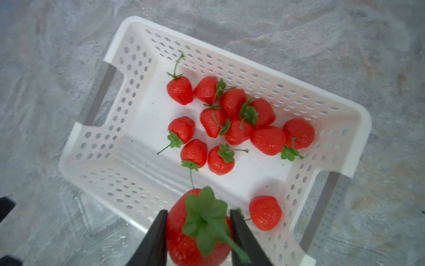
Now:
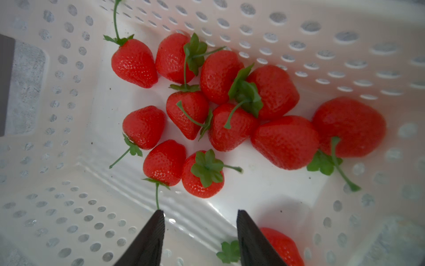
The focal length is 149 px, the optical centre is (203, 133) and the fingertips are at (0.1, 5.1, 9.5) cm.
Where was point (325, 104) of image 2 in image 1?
[288, 121]
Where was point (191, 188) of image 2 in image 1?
[217, 165]
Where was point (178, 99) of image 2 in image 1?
[212, 112]
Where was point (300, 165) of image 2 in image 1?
[276, 152]
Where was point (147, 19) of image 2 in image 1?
[193, 66]
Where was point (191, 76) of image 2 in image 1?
[216, 100]
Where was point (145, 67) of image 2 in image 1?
[188, 93]
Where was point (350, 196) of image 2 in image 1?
[302, 169]
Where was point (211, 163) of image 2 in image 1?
[228, 150]
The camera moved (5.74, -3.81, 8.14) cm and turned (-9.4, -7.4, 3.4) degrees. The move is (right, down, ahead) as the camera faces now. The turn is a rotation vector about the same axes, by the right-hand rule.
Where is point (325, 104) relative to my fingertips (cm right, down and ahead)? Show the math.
Same point in image 1: (288, 121)
Lens distortion: small
Without the rotation = (288, 121) rotated by (9.4, 7.4, -3.4) degrees = (317, 87)
Disparity in y = 87 - 104 = -17 px
Pixels from centre = 87 - 133 = -46 px
Depth = (focal length * move down - pixels from centre * move ahead) / disparity = (149 * (-3.81) - (-46) * 8.14) / (-17) = (-567.69 - (-374.44)) / (-17) = -193.25 / (-17) = 11.4 cm
Right of the camera ~ 9.4 cm
Down from the camera ~ -2.0 cm
From the fingertips = (right, down, depth) - fingertips = (9.4, -2.0, 11.4) - (0.1, 5.1, 9.5) = (9.3, -7.1, 1.9) cm
Between the fingers? no
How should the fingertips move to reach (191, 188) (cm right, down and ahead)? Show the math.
Same point in image 1: (217, 165)
Lens distortion: small
Without the rotation = (217, 165) rotated by (9.4, 7.4, -3.4) degrees = (237, 139)
Disparity in y = 139 - 188 = -49 px
Pixels from centre = 139 - 133 = 6 px
Depth = (focal length * move down - pixels from centre * move ahead) / disparity = (149 * (-3.81) - 6 * 8.14) / (-49) = (-567.69 - 48.84) / (-49) = -616.53 / (-49) = 12.6 cm
Right of the camera ~ -1.0 cm
Down from the camera ~ 4.4 cm
From the fingertips = (right, down, depth) - fingertips = (-1.0, 4.4, 12.6) - (0.1, 5.1, 9.5) = (-1.1, -0.7, 3.1) cm
Between the fingers? no
